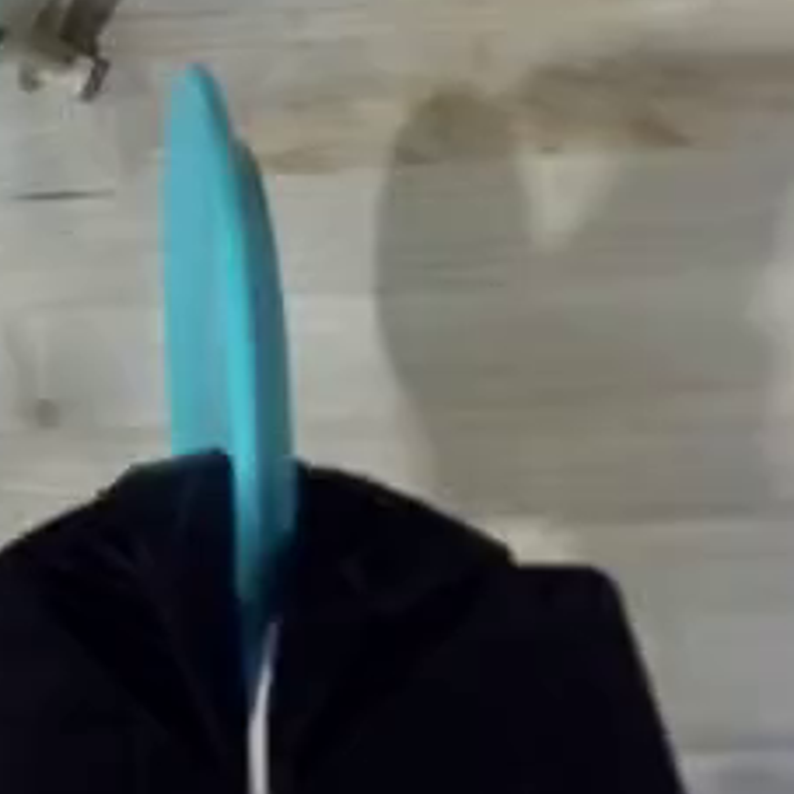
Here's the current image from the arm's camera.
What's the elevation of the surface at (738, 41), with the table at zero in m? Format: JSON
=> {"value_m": 0.000}
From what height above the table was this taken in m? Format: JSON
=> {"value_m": 0.480}
